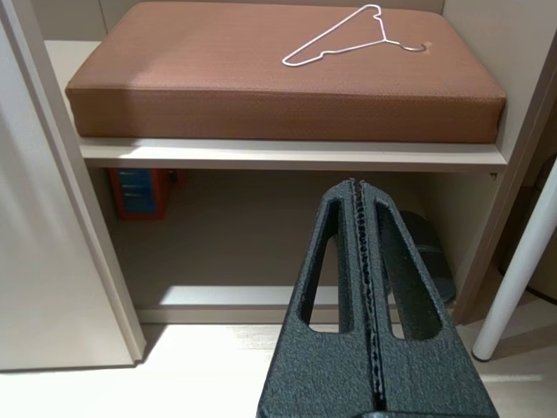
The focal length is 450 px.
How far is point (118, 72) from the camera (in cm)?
70.0
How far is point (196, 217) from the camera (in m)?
1.122
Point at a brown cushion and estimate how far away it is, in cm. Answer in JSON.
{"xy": [183, 76], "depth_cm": 69.6}
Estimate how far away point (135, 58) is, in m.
0.738
